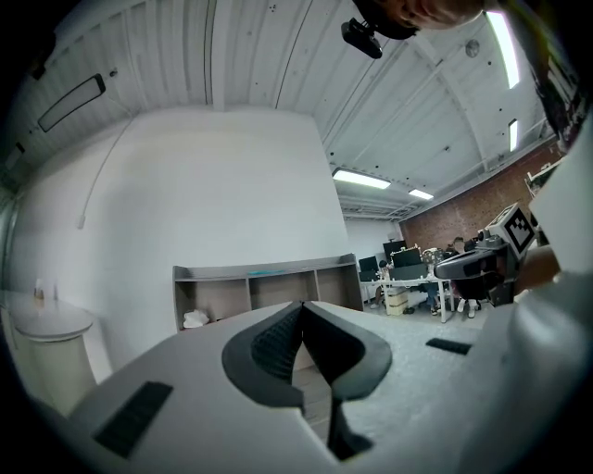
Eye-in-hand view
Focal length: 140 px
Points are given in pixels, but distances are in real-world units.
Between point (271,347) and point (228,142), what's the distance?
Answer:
1.194 metres
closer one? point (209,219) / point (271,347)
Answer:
point (271,347)
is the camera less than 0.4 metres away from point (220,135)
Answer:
nope
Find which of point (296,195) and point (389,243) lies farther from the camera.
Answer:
point (389,243)
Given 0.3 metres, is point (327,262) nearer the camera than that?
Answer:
nope
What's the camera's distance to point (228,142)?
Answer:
0.850 metres
